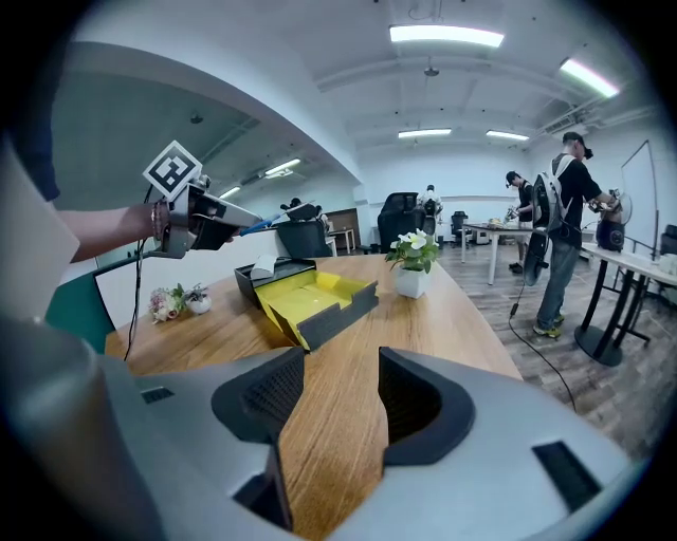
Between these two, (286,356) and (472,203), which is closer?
(286,356)

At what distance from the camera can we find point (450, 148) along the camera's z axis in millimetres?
3262

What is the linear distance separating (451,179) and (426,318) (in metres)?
5.06

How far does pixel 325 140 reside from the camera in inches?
82.89

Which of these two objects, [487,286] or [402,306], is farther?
[487,286]

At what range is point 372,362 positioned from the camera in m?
0.19

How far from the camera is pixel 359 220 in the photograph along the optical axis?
15.648 feet

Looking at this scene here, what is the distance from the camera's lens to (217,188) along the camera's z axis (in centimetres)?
436.2

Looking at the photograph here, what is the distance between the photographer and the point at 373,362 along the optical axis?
192 millimetres

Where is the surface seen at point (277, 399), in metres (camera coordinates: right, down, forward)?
(-0.036, 0.075, 0.074)

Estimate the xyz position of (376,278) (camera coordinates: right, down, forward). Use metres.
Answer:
(0.110, 0.027, 0.491)

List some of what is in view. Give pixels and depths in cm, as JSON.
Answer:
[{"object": "box", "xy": [312, 298], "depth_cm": 39.5}]

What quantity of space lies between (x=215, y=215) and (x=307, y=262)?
32.5 centimetres

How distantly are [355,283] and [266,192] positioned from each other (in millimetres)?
6162

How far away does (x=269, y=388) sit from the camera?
0.07m

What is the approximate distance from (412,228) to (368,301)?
124.3 cm

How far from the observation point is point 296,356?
9.6 centimetres

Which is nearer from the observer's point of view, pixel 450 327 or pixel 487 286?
pixel 450 327
